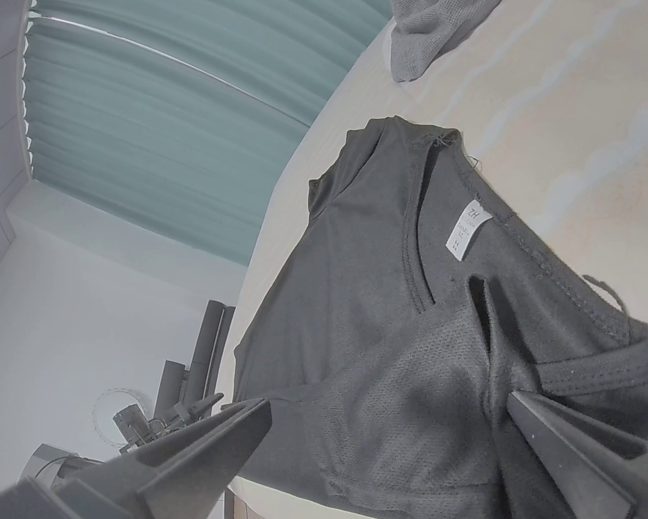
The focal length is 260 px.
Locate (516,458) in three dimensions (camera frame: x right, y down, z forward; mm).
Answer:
(62, 68, 57)

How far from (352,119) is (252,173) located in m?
1.611

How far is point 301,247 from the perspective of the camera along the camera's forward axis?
39.6 cm

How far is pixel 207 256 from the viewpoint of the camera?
2.707 m

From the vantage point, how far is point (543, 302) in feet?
0.244

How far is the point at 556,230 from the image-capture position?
0.265 feet

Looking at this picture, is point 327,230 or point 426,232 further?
point 327,230

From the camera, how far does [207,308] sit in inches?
91.51

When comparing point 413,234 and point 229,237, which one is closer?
point 413,234

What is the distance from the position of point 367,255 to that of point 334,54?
1520mm

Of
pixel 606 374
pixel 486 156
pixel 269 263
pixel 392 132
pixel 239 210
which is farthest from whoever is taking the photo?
pixel 239 210

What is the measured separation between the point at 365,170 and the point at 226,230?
2.387 m

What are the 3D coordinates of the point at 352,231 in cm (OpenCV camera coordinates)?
(2.8, -2.7, 25.3)

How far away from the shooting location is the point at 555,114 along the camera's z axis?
93mm

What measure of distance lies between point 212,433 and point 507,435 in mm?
98

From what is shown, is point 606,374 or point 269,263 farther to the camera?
point 269,263

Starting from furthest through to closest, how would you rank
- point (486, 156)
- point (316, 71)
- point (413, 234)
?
point (316, 71) → point (413, 234) → point (486, 156)

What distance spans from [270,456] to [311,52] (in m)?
1.678

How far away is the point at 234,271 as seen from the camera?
2.774 m

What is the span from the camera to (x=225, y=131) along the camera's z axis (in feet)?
5.519

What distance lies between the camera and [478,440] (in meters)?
0.072

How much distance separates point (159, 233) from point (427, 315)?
2935mm

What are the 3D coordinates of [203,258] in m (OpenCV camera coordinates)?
(-1.266, -0.018, 2.674)
